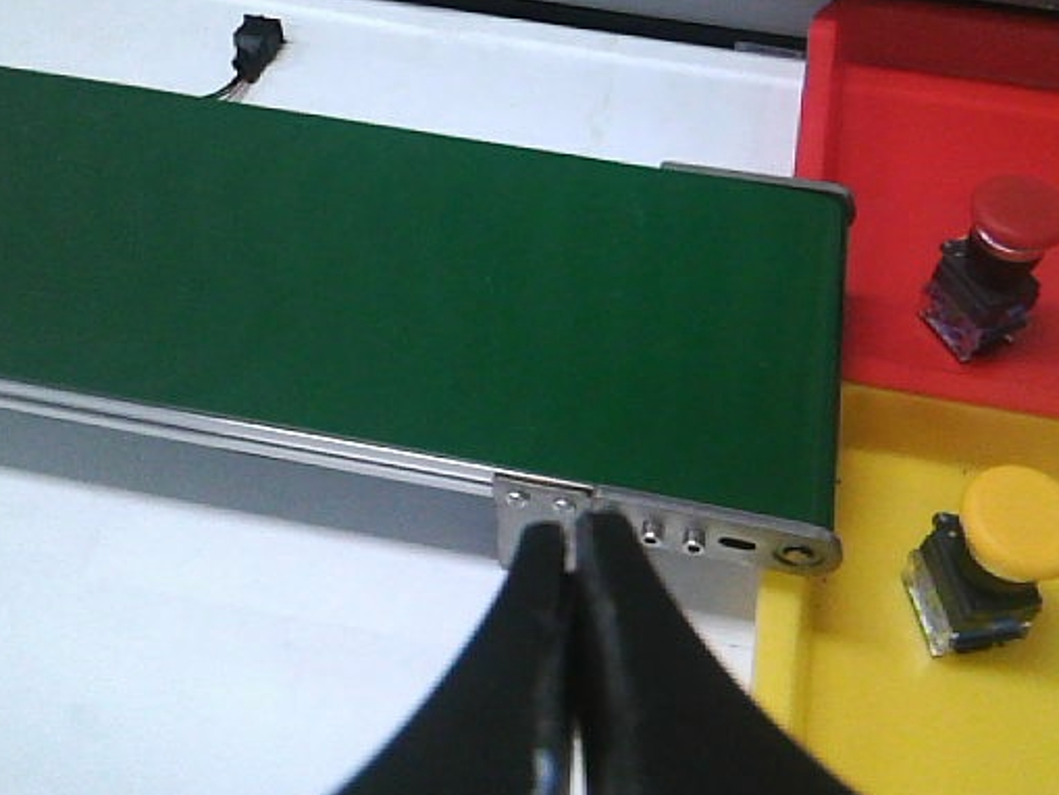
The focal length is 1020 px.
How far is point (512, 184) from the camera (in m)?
0.41
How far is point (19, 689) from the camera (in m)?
0.36
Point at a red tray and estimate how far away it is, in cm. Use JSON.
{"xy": [931, 98], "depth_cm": 54.8}
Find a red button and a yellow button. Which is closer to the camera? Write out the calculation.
Red button: at (1022, 213), depth ~ 39.3 cm
Yellow button: at (1026, 531), depth ~ 31.6 cm
Depths: 31.6 < 39.3
Answer: yellow button
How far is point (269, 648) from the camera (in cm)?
36.7
